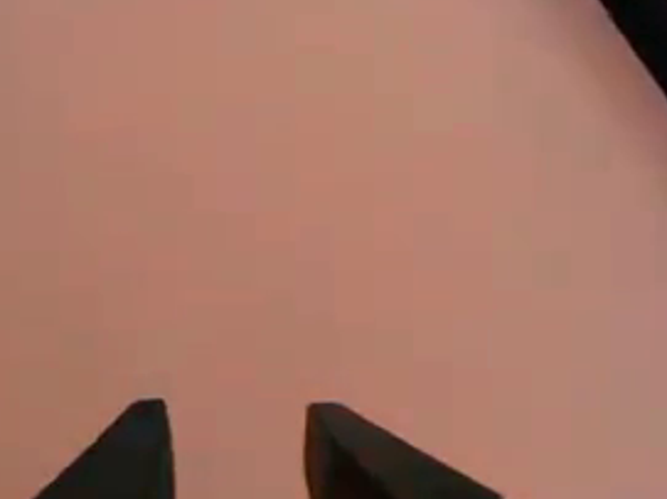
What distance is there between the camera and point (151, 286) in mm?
174

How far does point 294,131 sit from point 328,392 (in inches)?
2.84

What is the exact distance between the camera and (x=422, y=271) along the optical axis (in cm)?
21.2

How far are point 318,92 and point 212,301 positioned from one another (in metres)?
0.075

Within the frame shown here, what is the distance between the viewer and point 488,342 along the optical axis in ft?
0.688

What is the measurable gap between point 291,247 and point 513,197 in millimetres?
75

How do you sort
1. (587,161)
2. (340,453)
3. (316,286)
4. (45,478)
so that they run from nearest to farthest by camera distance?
1. (340,453)
2. (45,478)
3. (316,286)
4. (587,161)

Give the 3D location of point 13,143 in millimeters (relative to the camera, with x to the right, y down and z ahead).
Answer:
(-73, -25, 175)

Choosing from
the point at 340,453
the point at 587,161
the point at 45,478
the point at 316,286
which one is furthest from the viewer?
the point at 587,161

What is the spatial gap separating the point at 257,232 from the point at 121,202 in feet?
0.111

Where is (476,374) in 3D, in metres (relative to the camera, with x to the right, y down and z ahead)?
(0.034, 0.031, 0.203)

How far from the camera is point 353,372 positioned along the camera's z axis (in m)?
0.188

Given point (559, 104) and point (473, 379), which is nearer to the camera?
point (473, 379)

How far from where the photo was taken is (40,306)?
0.160 metres

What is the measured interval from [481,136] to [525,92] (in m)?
0.028

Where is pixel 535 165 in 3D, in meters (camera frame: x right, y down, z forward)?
(0.057, -0.024, 0.250)

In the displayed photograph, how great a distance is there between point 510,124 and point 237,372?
0.413ft

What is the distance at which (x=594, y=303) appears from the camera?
0.767ft

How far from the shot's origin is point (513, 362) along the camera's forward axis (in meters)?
0.211

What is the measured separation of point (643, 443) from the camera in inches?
8.65

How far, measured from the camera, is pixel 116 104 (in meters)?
0.193

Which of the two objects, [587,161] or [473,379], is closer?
[473,379]

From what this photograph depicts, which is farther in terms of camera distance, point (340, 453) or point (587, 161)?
point (587, 161)
